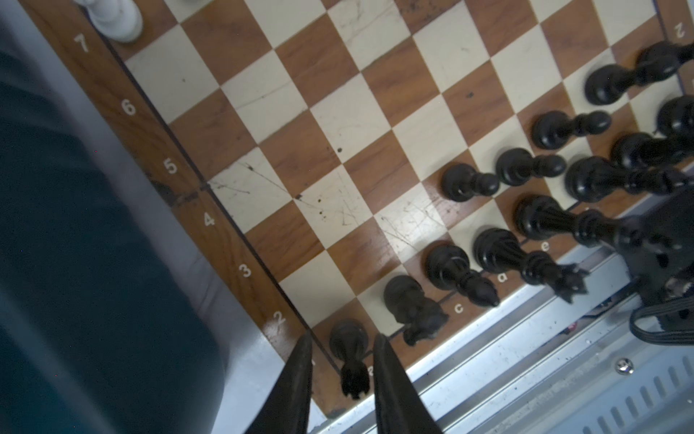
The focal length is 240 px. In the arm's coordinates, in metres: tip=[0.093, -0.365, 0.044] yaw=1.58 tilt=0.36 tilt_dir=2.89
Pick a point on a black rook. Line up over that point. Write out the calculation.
Black rook: at (349, 355)
Going straight down, the gripper lands at: (339, 336)
Error right in the picture ≈ 0.004 m
Error up in the picture ≈ -0.004 m
Picture right, in the arm's axes = (cos(yaw), sin(yaw)) = (cos(1.58), sin(1.58)) = (-0.009, 1.000)
Picture up, in the arm's axes = (-sin(yaw), cos(yaw)) = (-1.000, -0.009)
Move = error right × picture right + error up × picture up = 0.004 × (-0.009, 1.000) + (-0.004) × (-1.000, -0.009) = (0.004, 0.004) m
Goal = tip + move = (0.093, -0.365) + (0.004, 0.004) = (0.097, -0.361) m
Distance to move = √(0.004² + 0.004²) = 0.006 m
Lined up to begin with (within 0.02 m)? 0.006 < 0.02, so yes
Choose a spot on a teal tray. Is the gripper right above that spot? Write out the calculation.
Teal tray: at (75, 263)
Going straight down, the gripper lands at: (339, 336)
Error right in the picture ≈ -0.078 m
Error up in the picture ≈ 0.040 m
Picture right, in the arm's axes = (cos(yaw), sin(yaw)) = (cos(1.58), sin(1.58)) = (-0.009, 1.000)
Picture up, in the arm's axes = (-sin(yaw), cos(yaw)) = (-1.000, -0.009)
Move = error right × picture right + error up × picture up = -0.078 × (-0.009, 1.000) + 0.040 × (-1.000, -0.009) = (-0.039, -0.078) m
Goal = tip + move = (0.093, -0.365) + (-0.039, -0.078) = (0.054, -0.443) m
Distance to move = √((-0.039)² + (-0.078)²) = 0.087 m
Lined up (within 0.02 m)? 0.087 ≥ 0.02, so no
